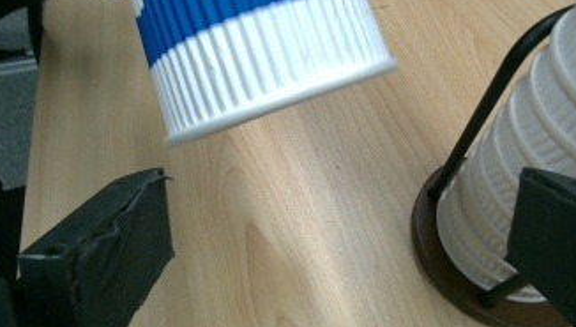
From the lens, the surface at (345, 53) is about 9.2 cm away.
From the lens, the surface at (6, 52) is about 118.9 cm away.
In camera coordinates, the surface at (430, 161) has a depth of 25.7 cm.
As far as I can tell, the surface at (191, 190) is 24.4 cm from the camera.
As the crow flies, the surface at (221, 68) to the surface at (430, 161) is 20.1 cm.
The range from the camera to the surface at (488, 294) is 18.5 cm.
